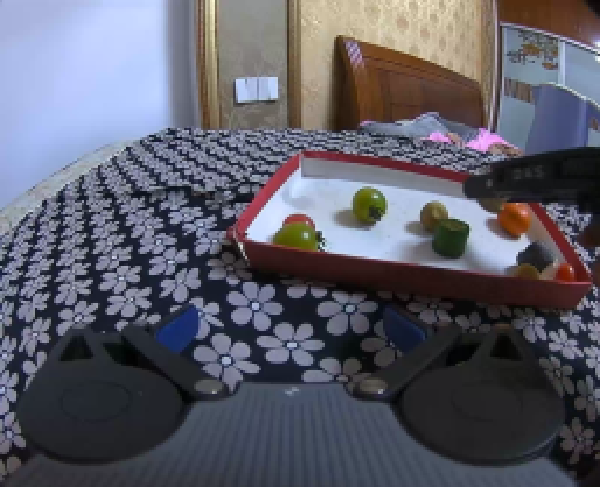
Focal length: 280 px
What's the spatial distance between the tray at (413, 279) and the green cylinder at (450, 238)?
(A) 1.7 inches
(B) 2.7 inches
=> B
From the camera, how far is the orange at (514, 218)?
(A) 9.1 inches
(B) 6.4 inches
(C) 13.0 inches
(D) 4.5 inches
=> A
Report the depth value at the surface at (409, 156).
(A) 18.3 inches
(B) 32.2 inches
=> A
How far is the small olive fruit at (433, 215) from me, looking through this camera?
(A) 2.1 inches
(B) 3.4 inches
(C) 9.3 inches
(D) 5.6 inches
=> C
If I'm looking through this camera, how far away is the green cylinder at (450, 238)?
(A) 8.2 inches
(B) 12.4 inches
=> A
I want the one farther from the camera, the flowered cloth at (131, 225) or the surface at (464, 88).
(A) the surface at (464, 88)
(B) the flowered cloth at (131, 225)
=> A
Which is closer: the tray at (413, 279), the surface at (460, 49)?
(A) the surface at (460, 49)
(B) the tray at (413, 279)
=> B
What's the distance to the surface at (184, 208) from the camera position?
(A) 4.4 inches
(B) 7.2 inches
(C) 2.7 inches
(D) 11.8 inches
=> D
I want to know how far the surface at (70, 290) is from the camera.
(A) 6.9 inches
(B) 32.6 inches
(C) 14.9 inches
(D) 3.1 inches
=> A
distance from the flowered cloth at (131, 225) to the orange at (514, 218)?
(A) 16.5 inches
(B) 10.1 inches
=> A
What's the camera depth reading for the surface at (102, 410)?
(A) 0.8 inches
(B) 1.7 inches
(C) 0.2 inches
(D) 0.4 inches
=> B
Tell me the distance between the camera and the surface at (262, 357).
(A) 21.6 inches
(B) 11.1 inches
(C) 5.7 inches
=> C
